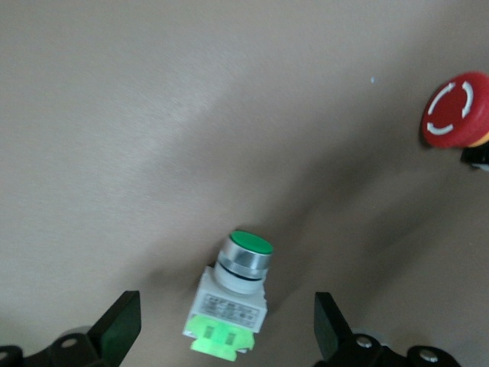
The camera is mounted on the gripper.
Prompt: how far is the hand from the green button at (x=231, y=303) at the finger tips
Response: 1.0 centimeters

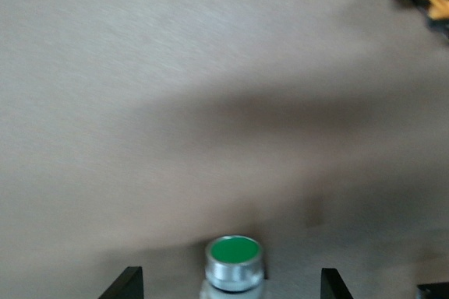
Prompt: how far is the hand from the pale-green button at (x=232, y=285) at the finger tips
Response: 2.0 centimeters

